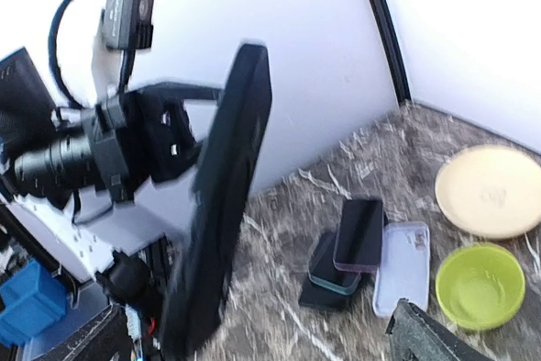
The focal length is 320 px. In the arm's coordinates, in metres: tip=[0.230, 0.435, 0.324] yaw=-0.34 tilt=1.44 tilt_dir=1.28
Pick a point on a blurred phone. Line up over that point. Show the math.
Blurred phone: pixel (218, 212)
Spot straight below the gripper: below the picture
Gap right in the picture: about -0.013 m
Gap up in the picture: about 0.048 m
Picture right, in the arm's axes = (cos(yaw), sin(yaw)) = (cos(-0.34), sin(-0.34)) = (0.943, -0.333)
Picture up, in the arm's axes = (-sin(yaw), cos(yaw)) = (0.333, 0.943)
Move = gap right * picture right + gap up * picture up = -0.013 * (0.943, -0.333) + 0.048 * (0.333, 0.943) = (0.004, 0.050) m
Target = tip + move = (0.230, 0.435) + (0.004, 0.050) = (0.234, 0.485) m
Length of the move = sqrt(0.004^2 + 0.050^2) = 0.050 m
Lined up before the move (within 0.02 m)? 0.050 >= 0.02, so no
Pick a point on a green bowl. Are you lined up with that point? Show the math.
Green bowl: pixel (480, 285)
Spot straight below the gripper: below the picture
Gap right in the picture: about 0.182 m
Gap up in the picture: about 0.131 m
Picture right, in the arm's axes = (cos(yaw), sin(yaw)) = (cos(-0.34), sin(-0.34)) = (0.943, -0.333)
Picture up, in the arm's axes = (-sin(yaw), cos(yaw)) = (0.333, 0.943)
Move = gap right * picture right + gap up * picture up = 0.182 * (0.943, -0.333) + 0.131 * (0.333, 0.943) = (0.215, 0.063) m
Target = tip + move = (0.230, 0.435) + (0.215, 0.063) = (0.445, 0.498) m
Length of the move = sqrt(0.215^2 + 0.063^2) = 0.224 m
Lined up (within 0.02 m)? 0.224 >= 0.02, so no
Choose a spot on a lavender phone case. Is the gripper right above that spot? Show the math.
Lavender phone case: pixel (403, 267)
Spot straight below the gripper: below the picture
Gap right in the picture: about 0.095 m
Gap up in the picture: about 0.210 m
Picture right, in the arm's axes = (cos(yaw), sin(yaw)) = (cos(-0.34), sin(-0.34)) = (0.943, -0.333)
Picture up, in the arm's axes = (-sin(yaw), cos(yaw)) = (0.333, 0.943)
Move = gap right * picture right + gap up * picture up = 0.095 * (0.943, -0.333) + 0.210 * (0.333, 0.943) = (0.160, 0.166) m
Target = tip + move = (0.230, 0.435) + (0.160, 0.166) = (0.390, 0.601) m
Length of the move = sqrt(0.160^2 + 0.166^2) = 0.231 m
Lined up (within 0.02 m)? 0.231 >= 0.02, so no
